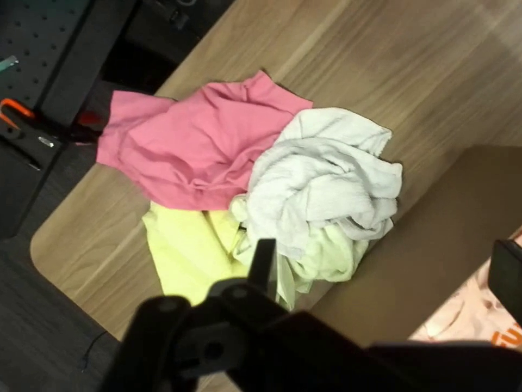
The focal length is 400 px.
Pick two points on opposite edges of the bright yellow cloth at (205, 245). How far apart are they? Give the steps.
Actual size ≈ 13.9 cm
Edge pixels: (153, 258), (239, 237)
Apparent size = √((239 − 153)² + (258 − 237)²) = 89 px
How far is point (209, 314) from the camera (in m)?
0.113
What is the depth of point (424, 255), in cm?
45.9
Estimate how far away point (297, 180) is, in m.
0.527
